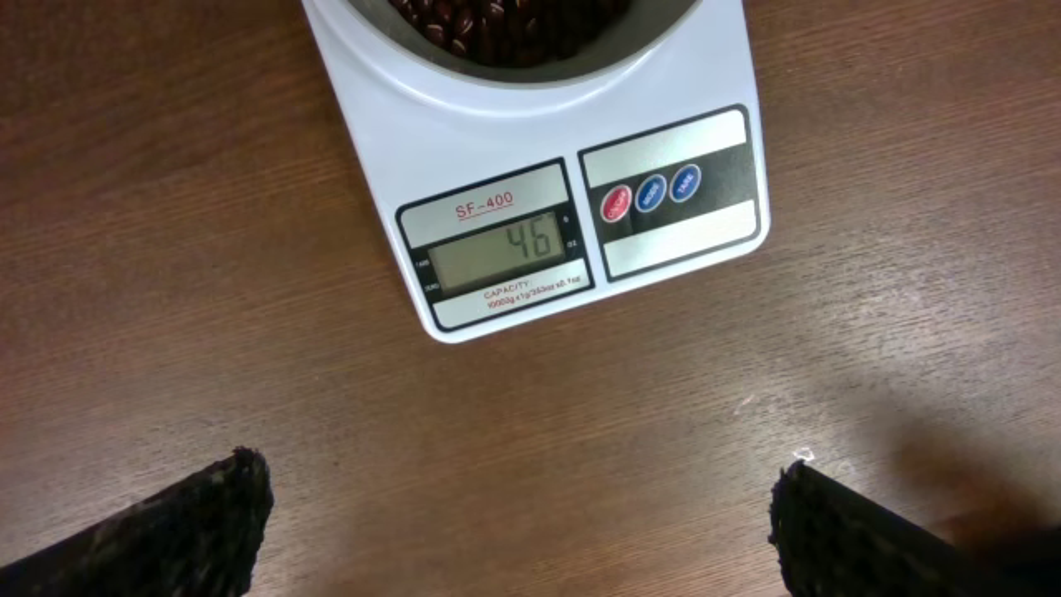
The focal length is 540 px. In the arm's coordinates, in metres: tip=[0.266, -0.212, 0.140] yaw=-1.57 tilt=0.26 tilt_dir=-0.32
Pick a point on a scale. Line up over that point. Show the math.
Scale: at (373, 141)
Spot straight below the gripper: (503, 314)
Error right in the image ~ -0.049 m
Error up in the image ~ 0.068 m
Image right, in the arm's axes = (cos(yaw), sin(yaw)) = (cos(-1.57), sin(-1.57)) = (0.001, -1.000)
Image up, in the arm's axes = (-sin(yaw), cos(yaw)) = (1.000, 0.001)
Move = error right * image right + error up * image up = -0.049 * (0.001, -1.000) + 0.068 * (1.000, 0.001) = (0.068, 0.049) m
New position = tip + move = (0.266, -0.212) + (0.068, 0.049) = (0.334, -0.163) m
Length of the move = sqrt(0.068**2 + 0.049**2) = 0.084 m
Lined up before moving (within 0.02 m)? 0.084 >= 0.02, so no
